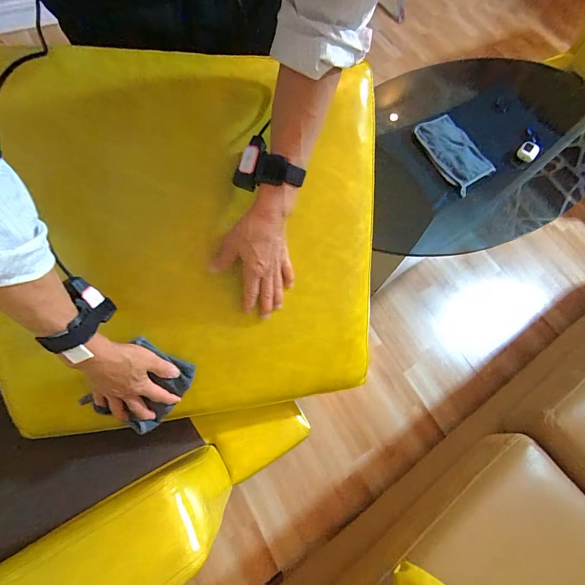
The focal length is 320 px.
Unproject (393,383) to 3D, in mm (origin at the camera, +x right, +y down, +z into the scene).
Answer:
(330, 297, 1067)

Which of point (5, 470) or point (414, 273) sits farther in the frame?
point (414, 273)

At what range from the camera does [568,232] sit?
1426mm

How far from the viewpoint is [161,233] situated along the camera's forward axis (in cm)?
49.6

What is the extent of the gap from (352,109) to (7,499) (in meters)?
0.902

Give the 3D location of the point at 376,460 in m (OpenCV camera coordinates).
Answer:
(0.245, 0.493, 0.950)

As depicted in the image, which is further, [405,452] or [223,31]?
[405,452]

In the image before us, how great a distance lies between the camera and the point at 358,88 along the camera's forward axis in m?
0.516

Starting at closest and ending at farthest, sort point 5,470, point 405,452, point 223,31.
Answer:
point 223,31, point 5,470, point 405,452

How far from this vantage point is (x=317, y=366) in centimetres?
59.5

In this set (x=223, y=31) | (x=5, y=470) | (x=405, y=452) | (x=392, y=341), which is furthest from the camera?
(x=392, y=341)

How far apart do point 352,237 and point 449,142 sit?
0.534 meters

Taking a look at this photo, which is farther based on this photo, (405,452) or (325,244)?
(405,452)

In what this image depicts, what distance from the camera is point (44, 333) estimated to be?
377mm

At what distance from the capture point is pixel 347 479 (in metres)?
0.920

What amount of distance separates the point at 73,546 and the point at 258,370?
320 mm

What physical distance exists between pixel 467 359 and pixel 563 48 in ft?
6.485

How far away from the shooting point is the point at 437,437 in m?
1.000

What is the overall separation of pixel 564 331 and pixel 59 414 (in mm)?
1513

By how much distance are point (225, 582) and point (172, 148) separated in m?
0.995

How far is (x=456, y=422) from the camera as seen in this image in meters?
1.032

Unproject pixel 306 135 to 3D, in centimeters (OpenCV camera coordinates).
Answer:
(1.7, -19.3, 39.9)

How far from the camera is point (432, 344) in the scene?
1134 mm
